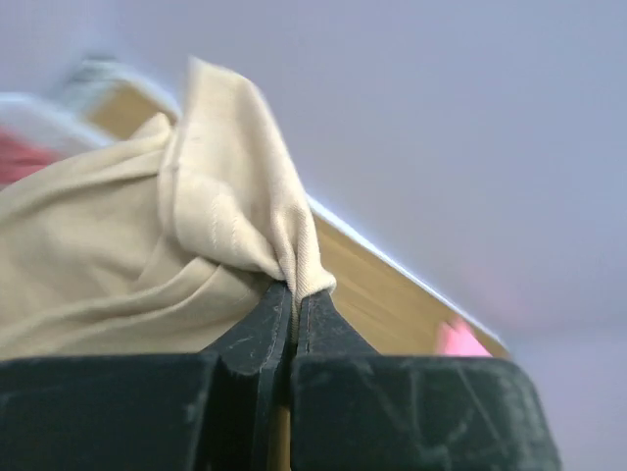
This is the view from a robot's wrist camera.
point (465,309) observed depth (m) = 1.010
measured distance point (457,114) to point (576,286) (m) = 0.520
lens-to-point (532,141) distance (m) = 0.562
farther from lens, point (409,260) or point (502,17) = point (409,260)
